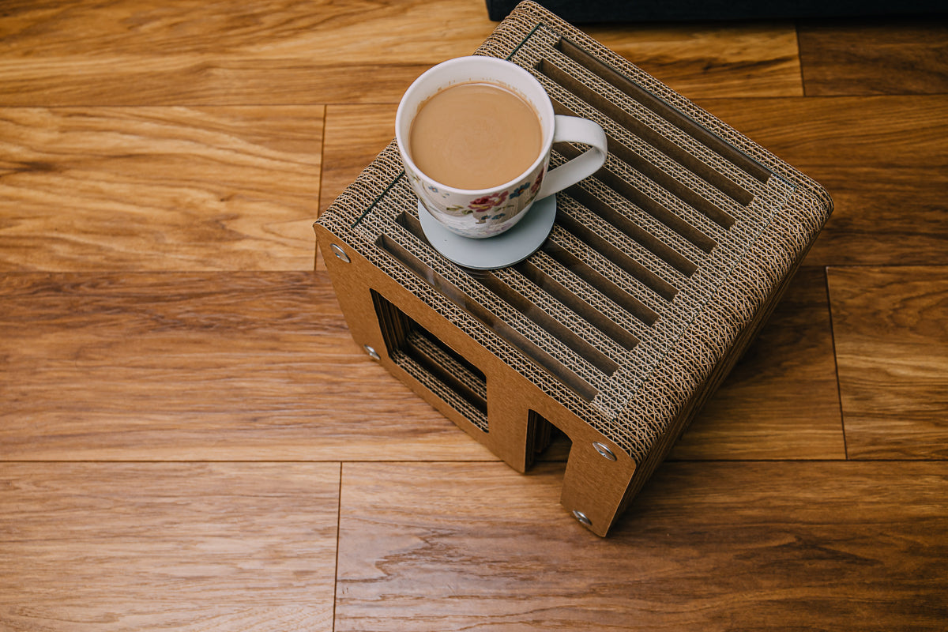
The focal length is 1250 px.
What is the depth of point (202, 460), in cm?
104.2
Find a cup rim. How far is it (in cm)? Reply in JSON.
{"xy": [488, 61], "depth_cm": 78.3}
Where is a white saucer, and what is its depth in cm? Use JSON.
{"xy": [494, 245], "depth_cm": 82.3}
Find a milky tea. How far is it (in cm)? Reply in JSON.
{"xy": [475, 136], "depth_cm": 78.2}
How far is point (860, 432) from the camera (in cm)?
103.1
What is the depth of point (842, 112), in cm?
114.6
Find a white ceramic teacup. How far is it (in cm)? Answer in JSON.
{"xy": [515, 190], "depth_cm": 75.5}
